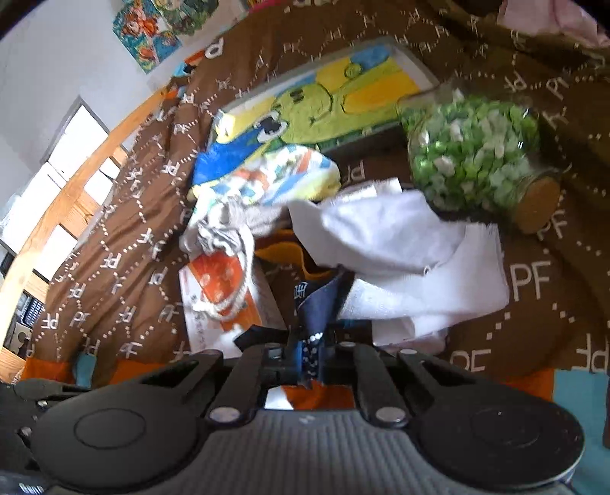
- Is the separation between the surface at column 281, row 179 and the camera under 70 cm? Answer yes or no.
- yes
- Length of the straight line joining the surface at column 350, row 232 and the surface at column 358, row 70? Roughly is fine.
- It's about 37 cm.
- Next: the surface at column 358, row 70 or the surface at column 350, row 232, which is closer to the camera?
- The surface at column 350, row 232 is closest.
